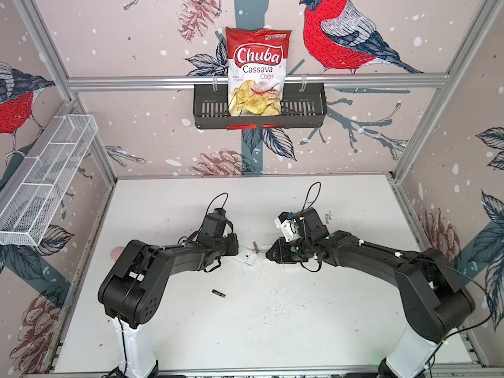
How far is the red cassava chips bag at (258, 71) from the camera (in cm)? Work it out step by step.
Endpoints: (228, 71), (288, 71)
Physical size ≈ 17.2 cm
Size in the image = 288 − 228 = 60 px
Focal length ≈ 300 px
Distance from the camera = focal length × physical size / size in the image = 300 × 17.2 / 60 = 86.0 cm
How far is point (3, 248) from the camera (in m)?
0.72
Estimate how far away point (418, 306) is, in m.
0.48
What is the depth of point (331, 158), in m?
1.22
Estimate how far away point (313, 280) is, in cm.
93.9
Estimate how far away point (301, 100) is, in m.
0.97
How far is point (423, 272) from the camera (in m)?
0.53
